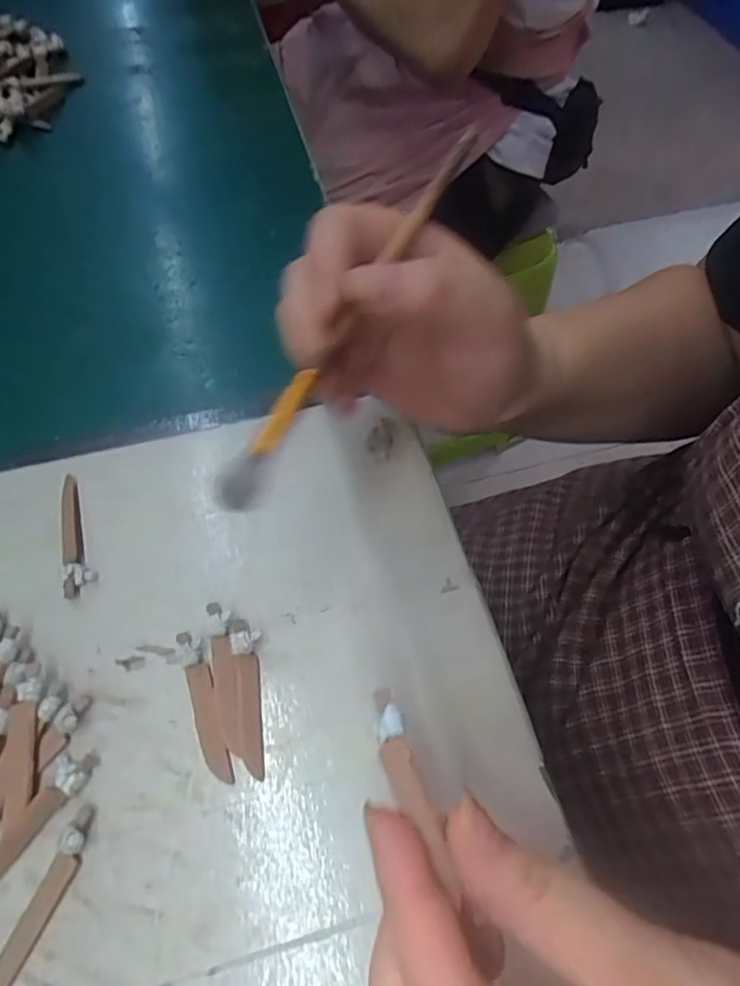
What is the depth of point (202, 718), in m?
0.226
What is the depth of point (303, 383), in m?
0.198
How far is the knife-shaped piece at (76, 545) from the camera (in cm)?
26.5
